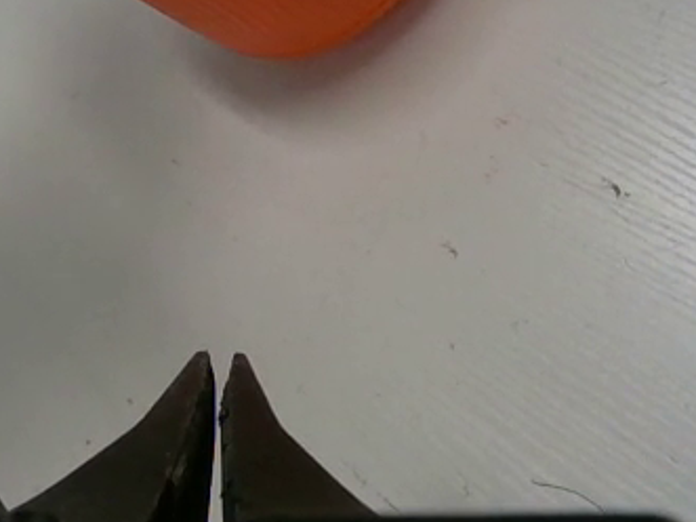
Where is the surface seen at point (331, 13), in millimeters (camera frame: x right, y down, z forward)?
(-7, -96, 322)

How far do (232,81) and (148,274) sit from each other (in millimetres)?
104

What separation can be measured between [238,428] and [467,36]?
10.32 inches

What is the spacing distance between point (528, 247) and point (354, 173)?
0.084 meters

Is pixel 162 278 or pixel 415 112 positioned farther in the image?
pixel 162 278

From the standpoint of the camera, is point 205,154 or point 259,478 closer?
point 259,478

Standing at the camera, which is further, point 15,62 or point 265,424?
point 15,62

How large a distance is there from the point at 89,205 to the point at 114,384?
0.104 metres

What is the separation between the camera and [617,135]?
295mm

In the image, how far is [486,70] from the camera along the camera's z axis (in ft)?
1.075

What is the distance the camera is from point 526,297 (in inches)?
11.79

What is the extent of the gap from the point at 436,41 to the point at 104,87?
8.12 inches

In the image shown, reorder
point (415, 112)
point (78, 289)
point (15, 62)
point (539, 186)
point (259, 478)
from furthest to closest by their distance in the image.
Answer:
point (15, 62), point (78, 289), point (415, 112), point (539, 186), point (259, 478)

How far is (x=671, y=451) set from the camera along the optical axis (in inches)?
10.40

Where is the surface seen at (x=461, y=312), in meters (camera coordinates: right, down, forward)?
(0.041, 0.019, 0.311)

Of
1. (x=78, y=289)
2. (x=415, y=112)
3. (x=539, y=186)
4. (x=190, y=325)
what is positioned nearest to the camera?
(x=539, y=186)

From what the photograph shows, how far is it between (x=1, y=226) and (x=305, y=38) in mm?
253

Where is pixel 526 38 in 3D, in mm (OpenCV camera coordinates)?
(67, -84, 321)

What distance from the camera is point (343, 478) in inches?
12.66

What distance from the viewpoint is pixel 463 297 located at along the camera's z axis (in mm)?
312

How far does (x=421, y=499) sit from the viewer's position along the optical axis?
0.994ft

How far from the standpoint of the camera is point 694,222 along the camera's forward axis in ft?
0.904

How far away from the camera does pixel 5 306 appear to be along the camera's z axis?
0.462 m
